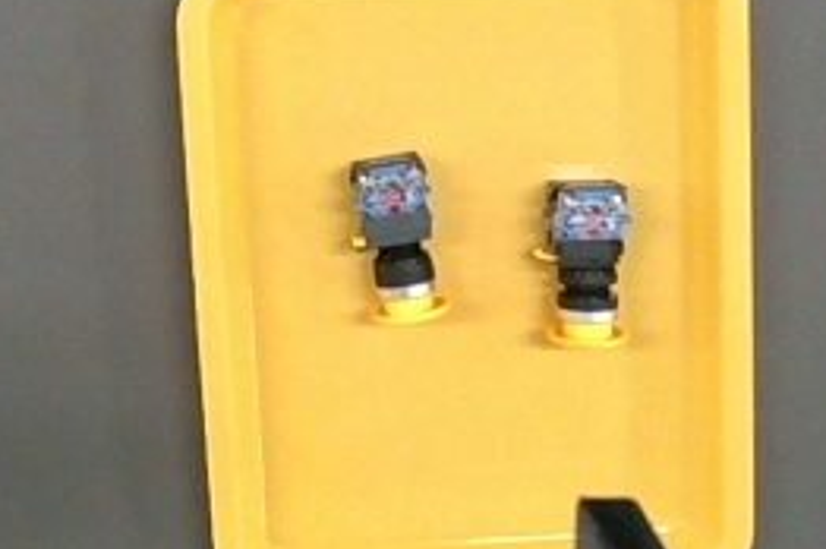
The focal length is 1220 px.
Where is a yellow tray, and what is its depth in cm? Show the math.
Pixel: (401, 471)
Opposite edges: (195, 289), (749, 259)
Span in pixels = sqrt((749 - 195)^2 + (289 - 259)^2) = 555 px
Physical span: about 26.4 cm
Distance = focal length * physical span / span in pixels = 1220 * 26.4 / 555 = 58.0 cm
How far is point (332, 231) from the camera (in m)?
0.605
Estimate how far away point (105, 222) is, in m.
0.611
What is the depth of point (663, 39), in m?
0.590
